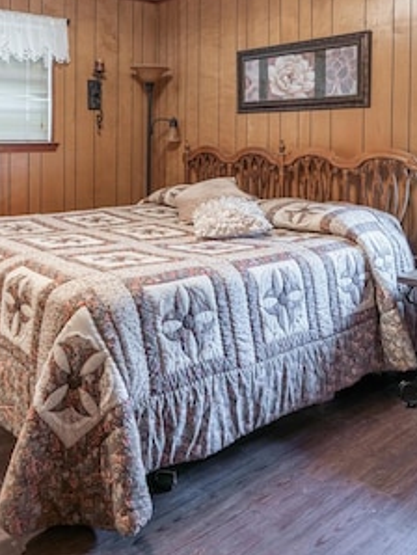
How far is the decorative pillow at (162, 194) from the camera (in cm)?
427.1
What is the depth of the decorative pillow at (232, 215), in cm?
297.7
